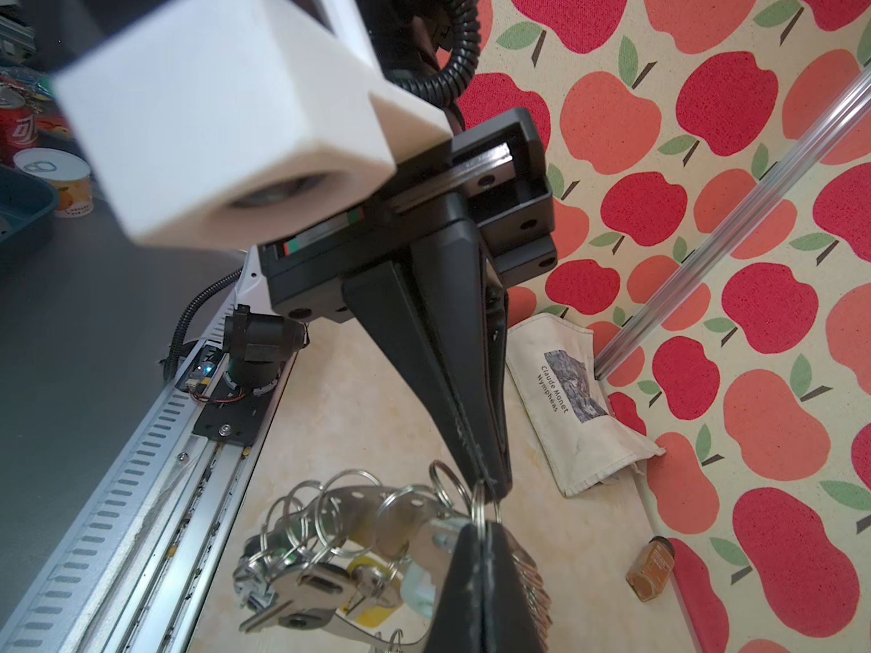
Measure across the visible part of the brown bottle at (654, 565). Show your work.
Actual size: about 10.8 cm
Endpoints: (636, 594), (670, 541)
Size in pixels = sqrt((670 - 636)^2 + (594 - 541)^2) = 63 px
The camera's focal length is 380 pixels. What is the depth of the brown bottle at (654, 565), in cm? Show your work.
Distance from the camera = focal length * actual size / size in pixels = 380 * 10.8 / 63 = 65.1 cm
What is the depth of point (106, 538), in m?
0.379
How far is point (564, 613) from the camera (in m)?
0.550
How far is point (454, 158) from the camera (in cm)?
12.3
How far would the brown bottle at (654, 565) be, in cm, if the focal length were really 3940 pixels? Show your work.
Distance from the camera = focal length * actual size / size in pixels = 3940 * 10.8 / 63 = 675.4 cm
